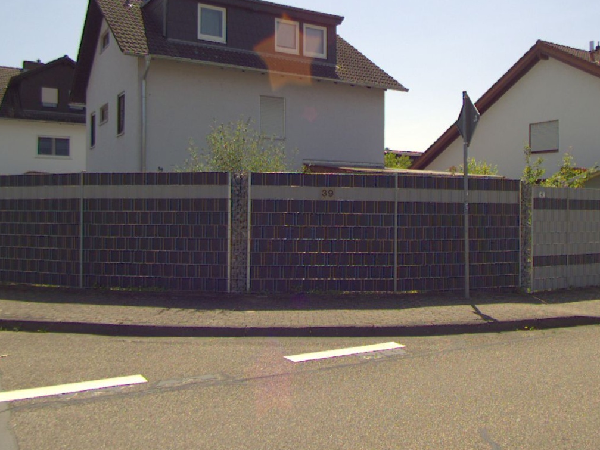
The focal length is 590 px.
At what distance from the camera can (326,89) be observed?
20185 millimetres

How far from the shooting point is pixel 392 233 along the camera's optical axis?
30.9 ft

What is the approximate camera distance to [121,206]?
30.9 ft

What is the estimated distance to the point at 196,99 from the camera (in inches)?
701

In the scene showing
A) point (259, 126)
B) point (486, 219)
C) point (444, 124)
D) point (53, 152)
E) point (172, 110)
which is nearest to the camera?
point (486, 219)

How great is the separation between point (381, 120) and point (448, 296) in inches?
523

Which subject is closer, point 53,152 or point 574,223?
point 574,223

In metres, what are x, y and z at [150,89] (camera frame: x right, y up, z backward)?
(-4.39, 3.81, -17.08)

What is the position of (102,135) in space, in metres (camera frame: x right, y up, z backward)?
(-6.92, 3.03, -20.43)

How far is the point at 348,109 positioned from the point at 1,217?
13082mm

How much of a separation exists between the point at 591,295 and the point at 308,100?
12034 millimetres

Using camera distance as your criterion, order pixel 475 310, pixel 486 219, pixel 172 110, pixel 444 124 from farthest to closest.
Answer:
pixel 444 124
pixel 172 110
pixel 486 219
pixel 475 310

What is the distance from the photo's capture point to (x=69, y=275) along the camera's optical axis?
9.62 metres

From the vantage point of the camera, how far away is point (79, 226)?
31.3ft

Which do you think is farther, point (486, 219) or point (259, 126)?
point (259, 126)

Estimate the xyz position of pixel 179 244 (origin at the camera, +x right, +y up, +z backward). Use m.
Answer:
(-1.90, -0.30, -9.30)

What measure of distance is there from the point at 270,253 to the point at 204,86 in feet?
33.0

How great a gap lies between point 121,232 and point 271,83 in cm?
1086

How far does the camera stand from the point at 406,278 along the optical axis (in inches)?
377

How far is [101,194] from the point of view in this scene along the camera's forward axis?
31.3 ft

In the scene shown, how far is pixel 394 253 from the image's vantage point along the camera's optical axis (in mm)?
9429

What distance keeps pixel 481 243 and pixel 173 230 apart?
17.0 feet

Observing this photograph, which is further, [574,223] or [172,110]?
[172,110]
